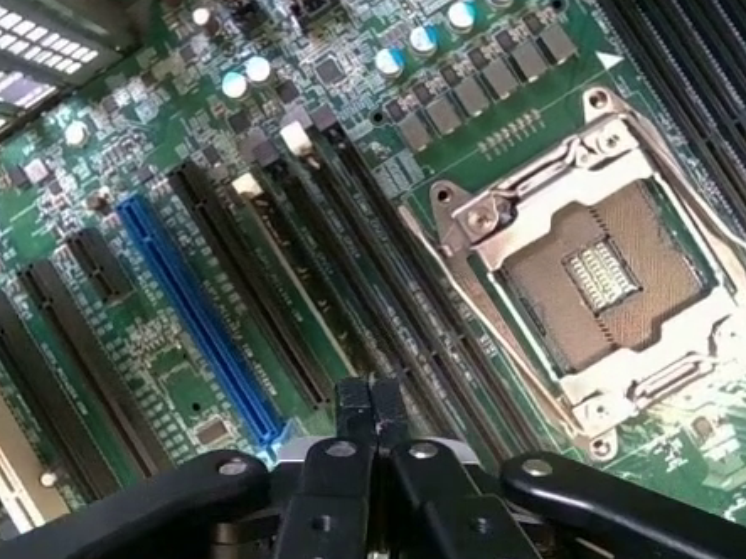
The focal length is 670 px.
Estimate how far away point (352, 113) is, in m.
0.215
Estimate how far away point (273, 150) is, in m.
0.198
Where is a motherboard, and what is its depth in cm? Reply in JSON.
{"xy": [499, 160], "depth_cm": 21.0}
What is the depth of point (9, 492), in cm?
21.3
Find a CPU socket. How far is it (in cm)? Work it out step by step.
Position in the image: (627, 292)
Edge pixels: (503, 342), (710, 204)
Size in the image = √((710 − 503)² + (342 − 204)²) = 249 px
True size ≈ 7.5 cm
Depth = focal length × true size / size in the image = 670 × 7.5 / 249 = 20.2 cm
